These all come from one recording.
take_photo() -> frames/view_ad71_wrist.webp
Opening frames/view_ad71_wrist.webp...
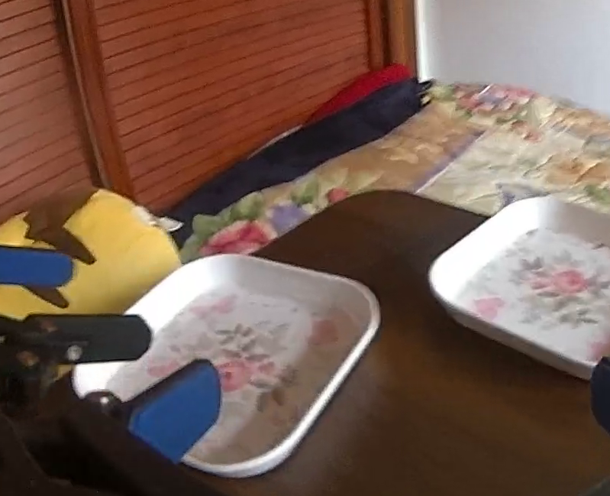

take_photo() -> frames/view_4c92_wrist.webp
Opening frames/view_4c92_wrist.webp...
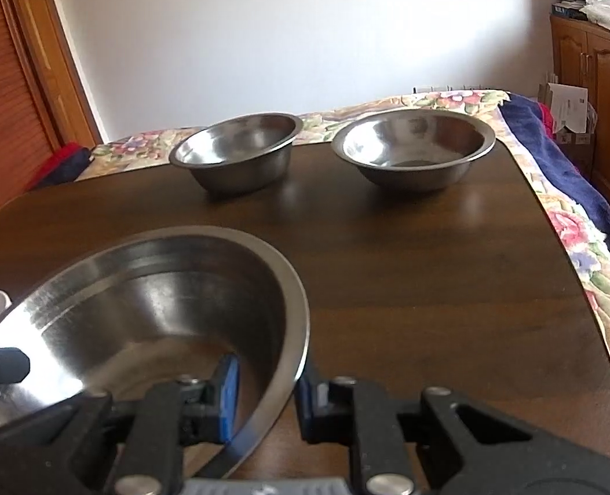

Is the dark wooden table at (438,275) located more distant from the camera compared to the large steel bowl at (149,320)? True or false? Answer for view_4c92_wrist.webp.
true
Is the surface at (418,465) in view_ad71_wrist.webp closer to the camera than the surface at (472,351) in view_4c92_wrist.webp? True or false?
false
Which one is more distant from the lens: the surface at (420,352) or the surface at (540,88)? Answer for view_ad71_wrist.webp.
the surface at (540,88)
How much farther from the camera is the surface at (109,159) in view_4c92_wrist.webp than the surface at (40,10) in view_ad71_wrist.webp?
61.5 centimetres
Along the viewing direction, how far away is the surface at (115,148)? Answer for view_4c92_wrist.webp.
135.0 centimetres
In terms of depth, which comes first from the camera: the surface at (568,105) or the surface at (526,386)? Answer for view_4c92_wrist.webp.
the surface at (526,386)
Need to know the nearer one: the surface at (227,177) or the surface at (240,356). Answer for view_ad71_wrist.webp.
the surface at (240,356)
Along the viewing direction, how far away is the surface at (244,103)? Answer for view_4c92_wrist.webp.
209.9 centimetres
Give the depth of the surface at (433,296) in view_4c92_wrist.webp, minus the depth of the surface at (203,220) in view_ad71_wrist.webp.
-59.0 centimetres
